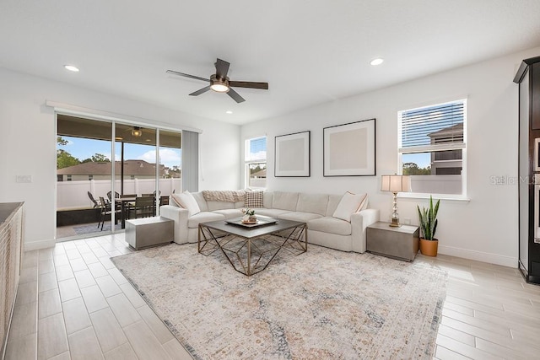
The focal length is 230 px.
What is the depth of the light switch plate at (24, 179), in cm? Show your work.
Edges: (15, 179), (32, 179)
Physical span ≈ 26.0 cm
Span in pixels = 32 − 15 = 17 px
Depth = focal length × physical span / span in pixels = 230 × 26.0 / 17 = 351.8 cm
